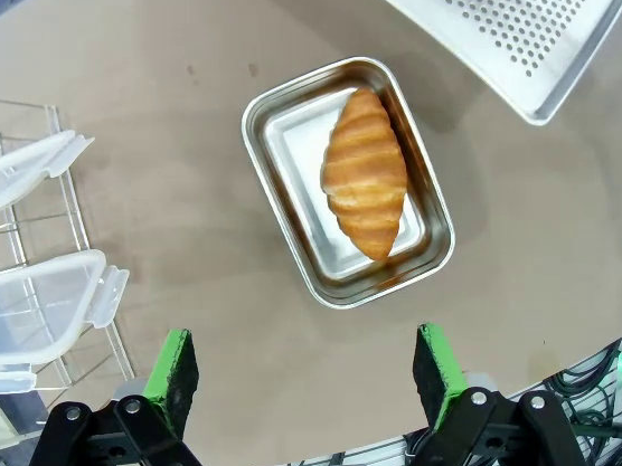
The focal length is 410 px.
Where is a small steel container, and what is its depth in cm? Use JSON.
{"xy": [288, 124], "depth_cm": 35.6}
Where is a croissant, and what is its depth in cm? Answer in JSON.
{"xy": [365, 167], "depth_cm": 31.8}
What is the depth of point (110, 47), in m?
0.351
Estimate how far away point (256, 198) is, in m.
0.367
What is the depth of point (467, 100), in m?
0.350
